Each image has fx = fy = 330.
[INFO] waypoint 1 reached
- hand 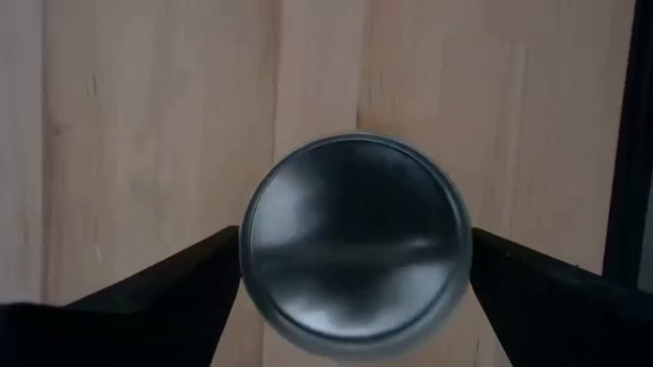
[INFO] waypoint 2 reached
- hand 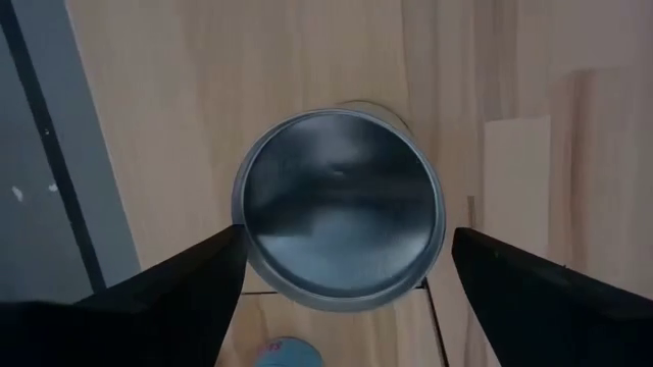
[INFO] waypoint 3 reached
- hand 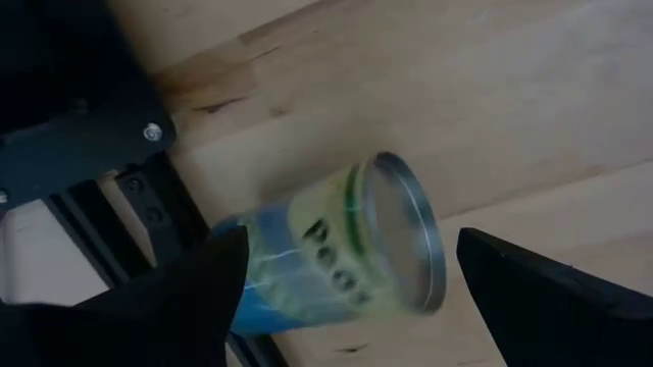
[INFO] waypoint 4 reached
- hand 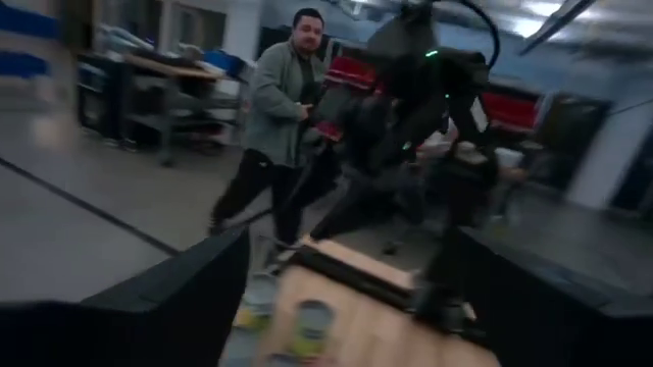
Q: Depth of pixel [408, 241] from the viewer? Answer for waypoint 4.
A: That's 313.3 cm.
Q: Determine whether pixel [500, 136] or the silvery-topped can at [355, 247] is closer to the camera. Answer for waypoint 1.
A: Looks like the silvery-topped can at [355, 247].
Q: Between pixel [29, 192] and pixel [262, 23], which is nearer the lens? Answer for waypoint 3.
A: Pixel [262, 23] is closest.
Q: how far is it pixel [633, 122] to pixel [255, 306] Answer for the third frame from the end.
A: I'd say 30.7 cm.
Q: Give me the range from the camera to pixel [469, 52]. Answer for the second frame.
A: Depth: 21.2 cm.
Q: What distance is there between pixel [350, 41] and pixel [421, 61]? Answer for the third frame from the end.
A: Approximately 6.2 cm.
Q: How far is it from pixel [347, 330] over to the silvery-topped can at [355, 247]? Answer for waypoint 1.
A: The distance is about 2.2 cm.
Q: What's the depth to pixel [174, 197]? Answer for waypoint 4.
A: 291.0 cm or so.
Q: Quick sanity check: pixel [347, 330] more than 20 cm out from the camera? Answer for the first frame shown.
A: No
